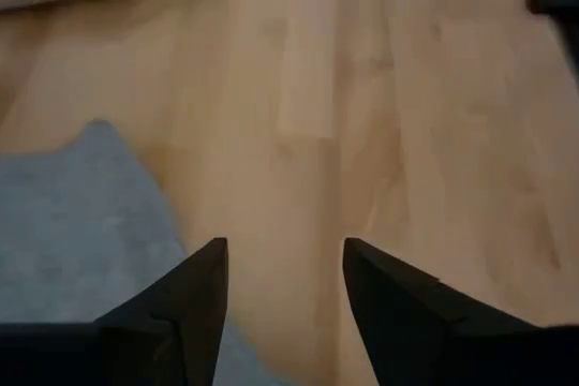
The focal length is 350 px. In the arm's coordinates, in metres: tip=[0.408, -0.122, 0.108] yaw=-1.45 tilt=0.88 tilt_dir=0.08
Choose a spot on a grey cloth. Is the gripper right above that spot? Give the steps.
Grey cloth: at (47, 240)
Where the gripper would land: (270, 321)
Gap right in the image ≈ -0.141 m
Gap up in the image ≈ 0.048 m
Image right, in the arm's axes = (cos(yaw), sin(yaw)) = (cos(-1.45), sin(-1.45)) = (0.121, -0.993)
Image up, in the arm's axes = (-sin(yaw), cos(yaw)) = (0.993, 0.121)
Move = gap right × image right + gap up × image up = -0.141 × (0.121, -0.993) + 0.048 × (0.993, 0.121) = (0.031, 0.146) m
New position = tip + move = (0.408, -0.122) + (0.031, 0.146) = (0.439, 0.024) m
Distance to move = √(0.031² + 0.146²) = 0.149 m
Lined up (within 0.02 m)? 0.149 ≥ 0.02, so no
